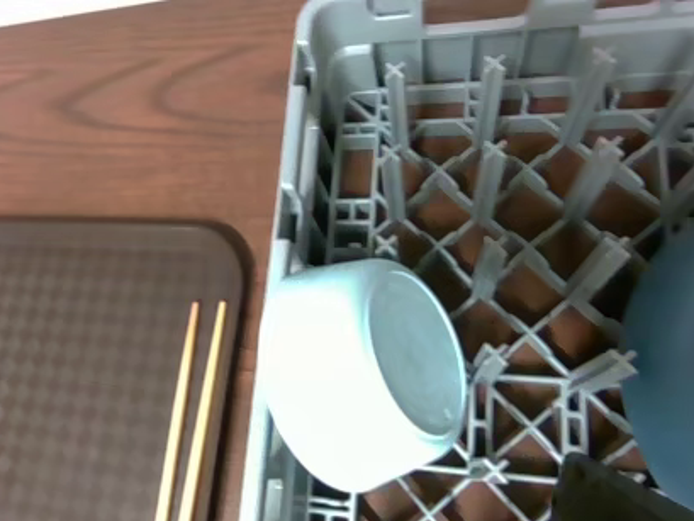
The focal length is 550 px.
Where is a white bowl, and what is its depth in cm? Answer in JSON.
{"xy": [360, 365], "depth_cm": 23.4}
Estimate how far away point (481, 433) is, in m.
0.32
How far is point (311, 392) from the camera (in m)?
0.24
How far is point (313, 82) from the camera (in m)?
0.34
